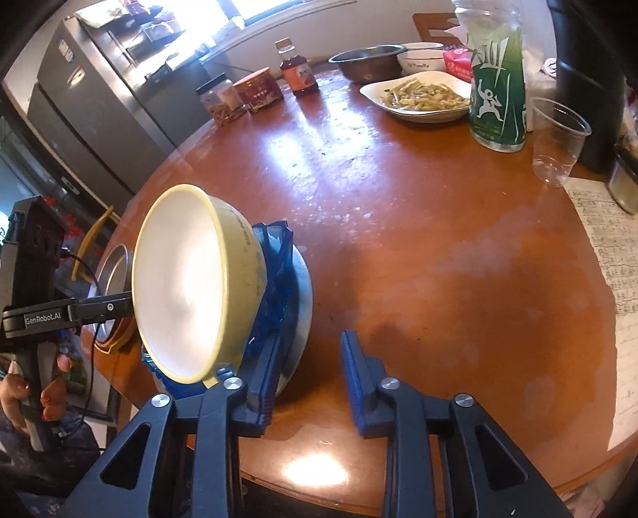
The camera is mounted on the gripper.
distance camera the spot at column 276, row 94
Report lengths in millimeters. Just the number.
474
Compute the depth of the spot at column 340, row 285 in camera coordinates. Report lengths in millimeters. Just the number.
181
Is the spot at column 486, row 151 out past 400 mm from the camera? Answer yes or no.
no
